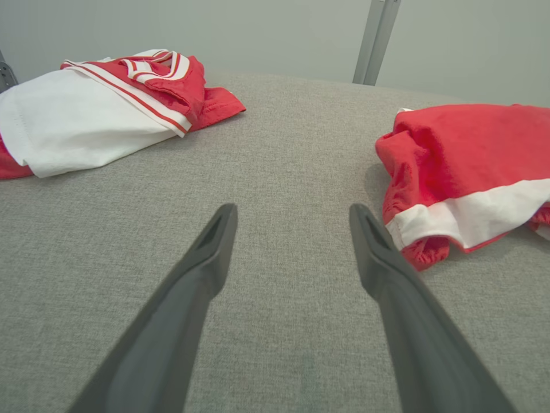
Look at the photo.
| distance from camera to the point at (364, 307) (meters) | 0.177 |
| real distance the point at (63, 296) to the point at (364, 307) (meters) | 0.184 |
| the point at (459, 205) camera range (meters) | 0.189 |
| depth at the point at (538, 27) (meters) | 0.639 |
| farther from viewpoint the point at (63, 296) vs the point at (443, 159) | point at (443, 159) |
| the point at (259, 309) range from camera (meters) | 0.173 |
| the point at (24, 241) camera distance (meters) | 0.190 |
